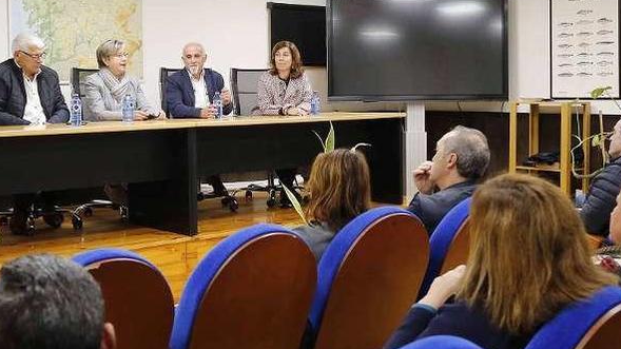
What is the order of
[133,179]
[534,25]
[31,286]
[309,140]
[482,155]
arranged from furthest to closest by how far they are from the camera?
[534,25] > [309,140] > [133,179] > [482,155] > [31,286]

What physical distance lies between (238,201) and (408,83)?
2.43 metres

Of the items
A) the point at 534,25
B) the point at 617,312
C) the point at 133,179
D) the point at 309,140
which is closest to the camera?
the point at 617,312

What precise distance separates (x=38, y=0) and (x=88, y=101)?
4.97ft

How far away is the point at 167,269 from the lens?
4939 mm

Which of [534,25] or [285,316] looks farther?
[534,25]

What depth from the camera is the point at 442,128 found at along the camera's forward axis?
9642 millimetres

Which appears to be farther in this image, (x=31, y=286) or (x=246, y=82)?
(x=246, y=82)

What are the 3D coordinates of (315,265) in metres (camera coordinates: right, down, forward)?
(0.01, 0.23, 2.25)

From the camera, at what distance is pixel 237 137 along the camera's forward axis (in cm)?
596

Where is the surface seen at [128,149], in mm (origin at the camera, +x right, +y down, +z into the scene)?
(-1099, -153, 5355)

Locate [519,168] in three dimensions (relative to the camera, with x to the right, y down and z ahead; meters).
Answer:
(2.01, -0.06, 8.72)

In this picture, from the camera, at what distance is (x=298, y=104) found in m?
6.76

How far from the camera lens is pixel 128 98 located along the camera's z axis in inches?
230

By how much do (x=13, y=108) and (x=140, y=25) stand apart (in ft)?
7.60

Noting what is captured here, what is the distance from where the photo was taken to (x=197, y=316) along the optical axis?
2.04 meters

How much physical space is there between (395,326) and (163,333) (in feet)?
2.56

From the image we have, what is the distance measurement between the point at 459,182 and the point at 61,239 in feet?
9.22

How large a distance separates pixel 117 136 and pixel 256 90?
238 cm

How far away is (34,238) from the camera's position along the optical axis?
5.30 metres

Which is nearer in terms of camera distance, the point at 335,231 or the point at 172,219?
the point at 335,231

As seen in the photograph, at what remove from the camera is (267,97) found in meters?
6.78

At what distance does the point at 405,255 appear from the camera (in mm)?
2480
